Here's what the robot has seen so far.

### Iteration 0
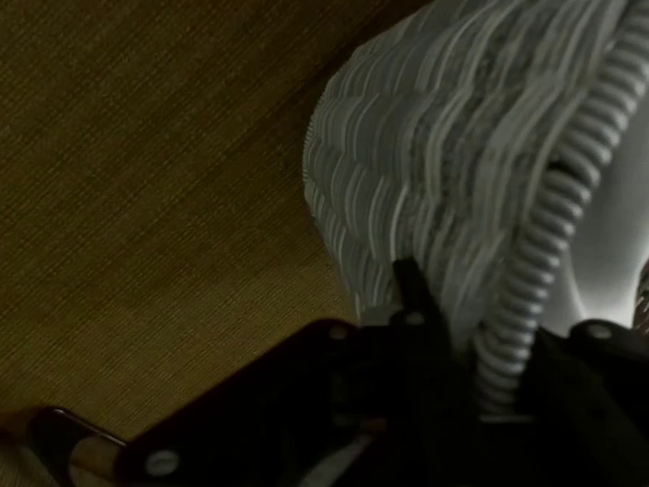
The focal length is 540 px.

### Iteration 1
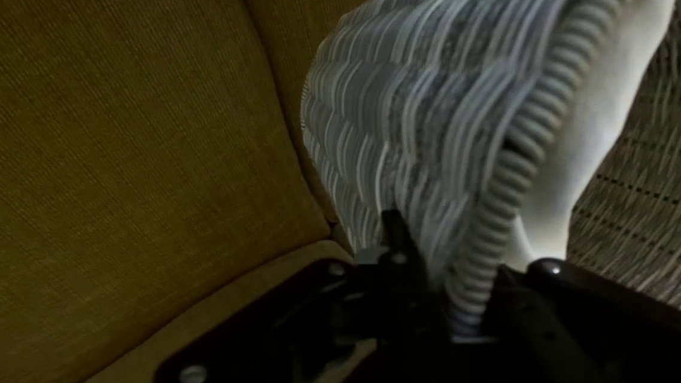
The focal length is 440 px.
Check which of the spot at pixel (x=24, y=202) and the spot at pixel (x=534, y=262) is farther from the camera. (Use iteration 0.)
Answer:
That's the spot at pixel (x=24, y=202).
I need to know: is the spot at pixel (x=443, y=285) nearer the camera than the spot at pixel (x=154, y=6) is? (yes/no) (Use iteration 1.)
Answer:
yes
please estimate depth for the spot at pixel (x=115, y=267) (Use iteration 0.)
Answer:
Roughly 42.1 cm.
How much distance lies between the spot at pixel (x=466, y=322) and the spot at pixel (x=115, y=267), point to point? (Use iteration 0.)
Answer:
Looks like 35.4 cm.
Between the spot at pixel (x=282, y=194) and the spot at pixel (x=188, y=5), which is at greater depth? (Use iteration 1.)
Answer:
The spot at pixel (x=282, y=194) is the farther one.
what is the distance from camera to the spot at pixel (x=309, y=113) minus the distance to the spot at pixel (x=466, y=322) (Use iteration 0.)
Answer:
28.2 cm farther.
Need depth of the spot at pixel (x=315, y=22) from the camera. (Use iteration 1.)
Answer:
About 46.1 cm.
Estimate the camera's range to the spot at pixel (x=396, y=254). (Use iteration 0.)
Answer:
16.7 cm, roughly.
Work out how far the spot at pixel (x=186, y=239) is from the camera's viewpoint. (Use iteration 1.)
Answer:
Roughly 49.3 cm.
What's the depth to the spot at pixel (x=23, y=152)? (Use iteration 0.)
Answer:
36.6 cm or so.
